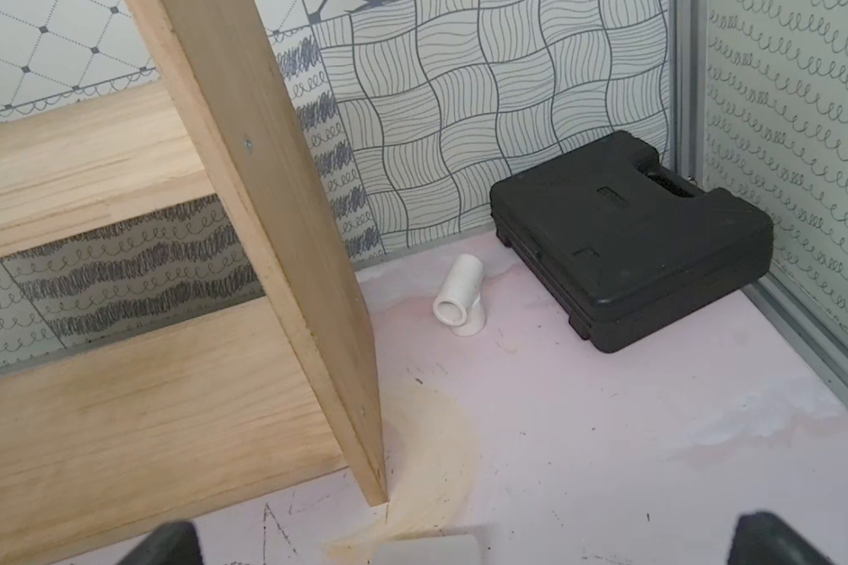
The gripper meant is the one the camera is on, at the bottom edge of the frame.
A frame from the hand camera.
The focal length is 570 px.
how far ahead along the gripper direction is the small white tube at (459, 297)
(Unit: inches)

Roughly 14.9 inches.

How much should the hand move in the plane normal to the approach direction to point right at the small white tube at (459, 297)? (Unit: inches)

Left 0.1 inches and down 8.0 inches.

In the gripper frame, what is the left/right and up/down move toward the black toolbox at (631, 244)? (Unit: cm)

Right 15.2 centimeters and down 15.7 centimeters.

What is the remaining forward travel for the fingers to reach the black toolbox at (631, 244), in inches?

Roughly 15.3 inches.

